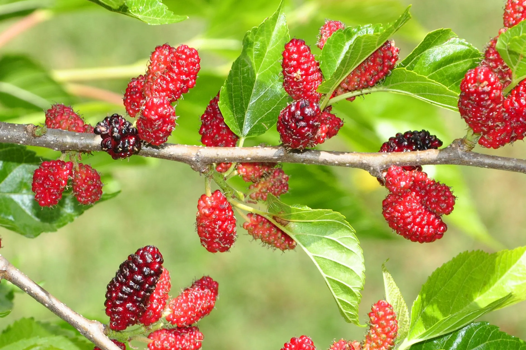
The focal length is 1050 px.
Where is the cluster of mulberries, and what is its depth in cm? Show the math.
Pixel: (161, 91)
Opposite edges: (141, 139), (183, 44)
Apparent size = √((183 − 141)² + (139 − 44)²) = 104 px
Actual size ≈ 2.8 cm
Depth = focal length × actual size / apparent size = 1050 × 2.8 / 104 = 28.3 cm
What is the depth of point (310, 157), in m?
0.291
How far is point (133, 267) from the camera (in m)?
0.284
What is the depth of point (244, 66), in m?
0.288
